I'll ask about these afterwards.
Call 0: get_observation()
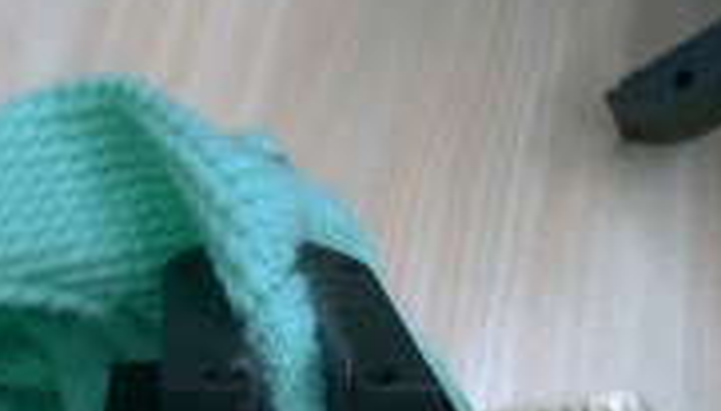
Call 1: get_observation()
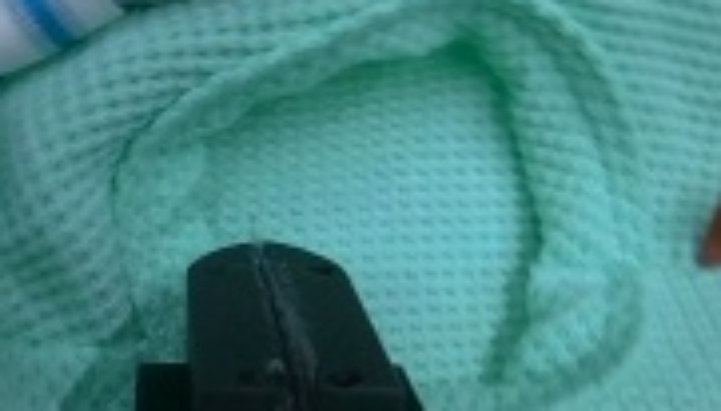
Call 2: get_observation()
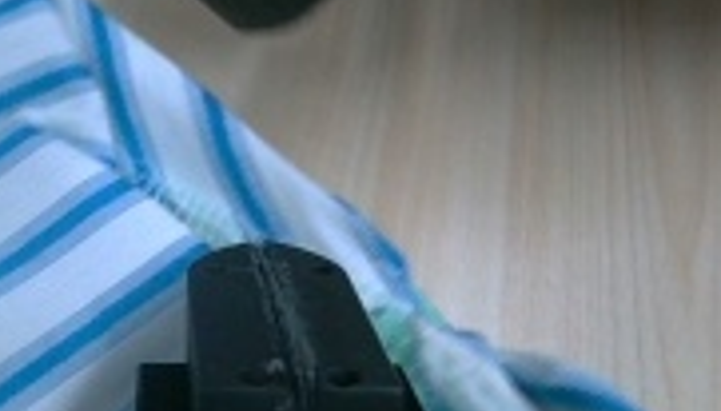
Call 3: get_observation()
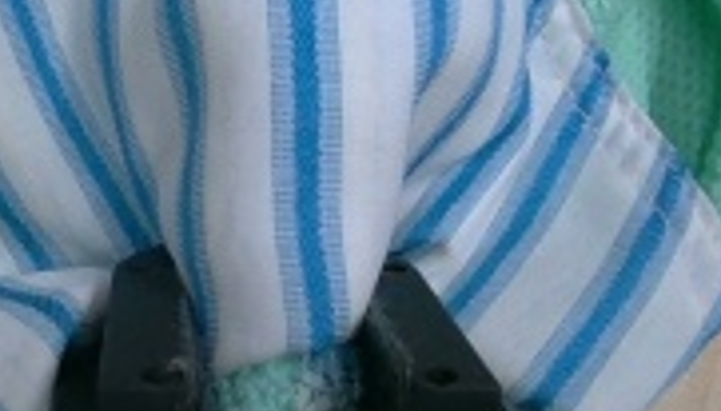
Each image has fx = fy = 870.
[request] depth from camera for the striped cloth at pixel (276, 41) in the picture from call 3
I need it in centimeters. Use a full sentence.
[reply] The camera sees the striped cloth at pixel (276, 41) in the picture from call 3 at a depth of 7.8 cm.
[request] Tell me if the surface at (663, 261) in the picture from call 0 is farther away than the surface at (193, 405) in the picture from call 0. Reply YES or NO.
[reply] YES
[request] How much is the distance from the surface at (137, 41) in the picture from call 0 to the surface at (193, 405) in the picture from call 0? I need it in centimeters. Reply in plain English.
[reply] Straight-line distance, the surface at (137, 41) in the picture from call 0 to the surface at (193, 405) in the picture from call 0: 10.3 cm.
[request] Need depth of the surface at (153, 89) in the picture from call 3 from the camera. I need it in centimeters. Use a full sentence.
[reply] The distance from the camera to the surface at (153, 89) in the picture from call 3 is 8.3 cm.
